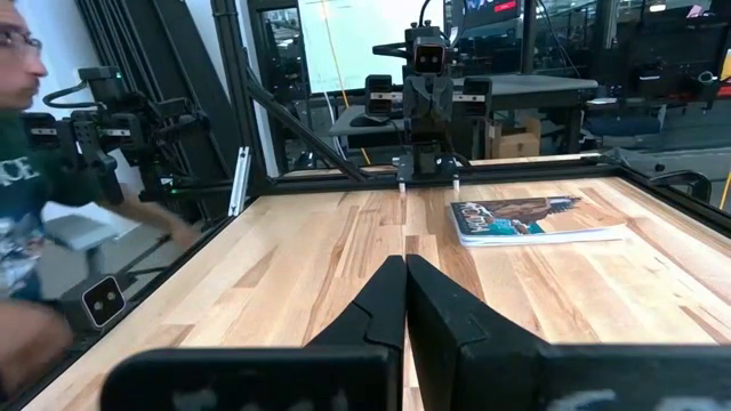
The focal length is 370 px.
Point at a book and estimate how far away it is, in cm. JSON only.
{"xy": [539, 220], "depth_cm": 53.9}
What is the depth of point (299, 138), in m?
0.778
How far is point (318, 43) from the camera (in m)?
2.984
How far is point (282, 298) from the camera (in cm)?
42.7
